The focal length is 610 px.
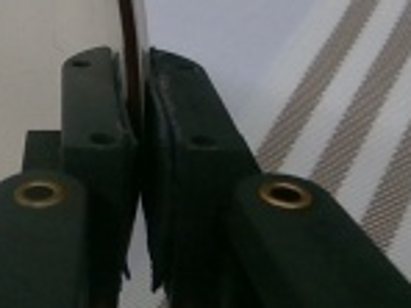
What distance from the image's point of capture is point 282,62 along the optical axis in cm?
28.1

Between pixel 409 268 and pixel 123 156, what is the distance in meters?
0.164

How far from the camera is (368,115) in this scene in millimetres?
257

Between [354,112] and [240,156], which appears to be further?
[354,112]

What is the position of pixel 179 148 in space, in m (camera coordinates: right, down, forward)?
(-0.004, -0.001, 0.079)

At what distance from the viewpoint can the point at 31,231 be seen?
63 millimetres

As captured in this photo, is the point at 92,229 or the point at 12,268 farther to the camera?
the point at 92,229

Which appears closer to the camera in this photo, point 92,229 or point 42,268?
point 42,268

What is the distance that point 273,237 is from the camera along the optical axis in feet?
0.217

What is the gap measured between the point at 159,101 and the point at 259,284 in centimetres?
3.5

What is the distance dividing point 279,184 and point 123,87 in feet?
0.113

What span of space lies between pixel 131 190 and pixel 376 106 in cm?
19.3

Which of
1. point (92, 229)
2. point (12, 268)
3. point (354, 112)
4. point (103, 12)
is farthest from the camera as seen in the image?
point (354, 112)

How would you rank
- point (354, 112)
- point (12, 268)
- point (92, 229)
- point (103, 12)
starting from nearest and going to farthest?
1. point (12, 268)
2. point (92, 229)
3. point (103, 12)
4. point (354, 112)

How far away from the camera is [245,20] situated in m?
0.302

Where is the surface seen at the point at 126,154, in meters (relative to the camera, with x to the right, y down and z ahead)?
(-0.010, 0.000, 0.078)

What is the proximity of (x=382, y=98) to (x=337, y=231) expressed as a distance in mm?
203

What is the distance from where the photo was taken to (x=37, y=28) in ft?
0.402

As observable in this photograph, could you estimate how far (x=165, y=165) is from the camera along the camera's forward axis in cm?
8.2

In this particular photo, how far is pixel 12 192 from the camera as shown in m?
0.069

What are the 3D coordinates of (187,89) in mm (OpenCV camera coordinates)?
(-3, -10, 94)

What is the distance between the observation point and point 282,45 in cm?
28.8
